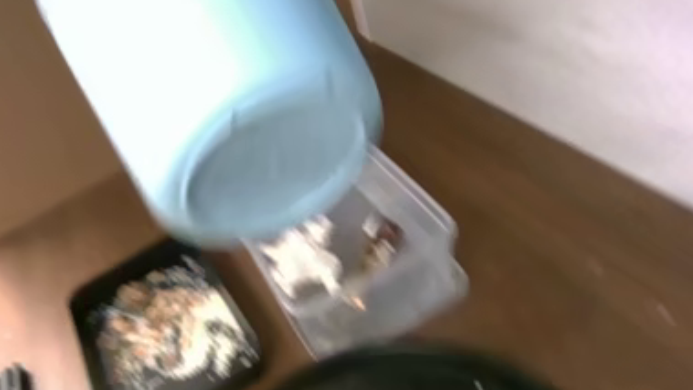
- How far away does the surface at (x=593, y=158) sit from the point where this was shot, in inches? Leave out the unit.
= 30.4
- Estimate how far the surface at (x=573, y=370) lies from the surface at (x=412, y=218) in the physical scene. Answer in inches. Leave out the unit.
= 9.5
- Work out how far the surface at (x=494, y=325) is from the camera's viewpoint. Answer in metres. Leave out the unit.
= 0.622
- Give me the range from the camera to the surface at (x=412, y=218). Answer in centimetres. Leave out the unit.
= 72.8
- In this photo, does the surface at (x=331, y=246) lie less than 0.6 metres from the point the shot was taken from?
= no
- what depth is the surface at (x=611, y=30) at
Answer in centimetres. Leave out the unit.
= 65.9
